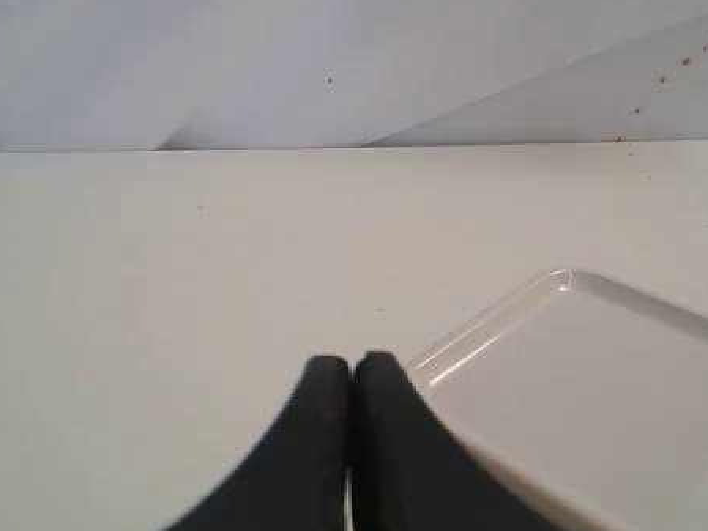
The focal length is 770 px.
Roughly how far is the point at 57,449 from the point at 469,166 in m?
0.439

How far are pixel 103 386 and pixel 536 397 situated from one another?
0.237 meters

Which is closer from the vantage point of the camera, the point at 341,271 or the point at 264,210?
the point at 341,271

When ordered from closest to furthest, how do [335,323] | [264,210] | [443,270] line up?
[335,323], [443,270], [264,210]

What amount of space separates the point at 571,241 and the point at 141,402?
1.084 feet

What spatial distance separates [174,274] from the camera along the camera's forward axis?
533mm

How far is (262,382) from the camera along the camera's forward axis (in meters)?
0.435

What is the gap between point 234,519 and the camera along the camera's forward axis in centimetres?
7.4

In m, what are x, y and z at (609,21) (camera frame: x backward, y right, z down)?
(-0.684, 0.225, -0.216)

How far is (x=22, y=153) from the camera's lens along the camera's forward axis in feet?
2.324

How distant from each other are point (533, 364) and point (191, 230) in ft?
0.915

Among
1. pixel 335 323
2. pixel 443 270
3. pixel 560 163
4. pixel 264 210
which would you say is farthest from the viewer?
pixel 560 163

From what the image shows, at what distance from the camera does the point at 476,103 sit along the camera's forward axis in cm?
71.6

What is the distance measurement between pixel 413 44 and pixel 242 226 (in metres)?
0.229

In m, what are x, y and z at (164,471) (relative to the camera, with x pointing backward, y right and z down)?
(-0.377, -0.091, 0.099)

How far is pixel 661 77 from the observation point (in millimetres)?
724

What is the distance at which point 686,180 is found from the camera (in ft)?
2.227

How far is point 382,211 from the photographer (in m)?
0.618

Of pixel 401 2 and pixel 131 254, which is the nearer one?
pixel 131 254

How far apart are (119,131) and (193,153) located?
0.225ft

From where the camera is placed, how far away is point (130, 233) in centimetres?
58.3

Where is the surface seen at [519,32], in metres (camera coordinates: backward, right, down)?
(-0.679, 0.146, -0.206)
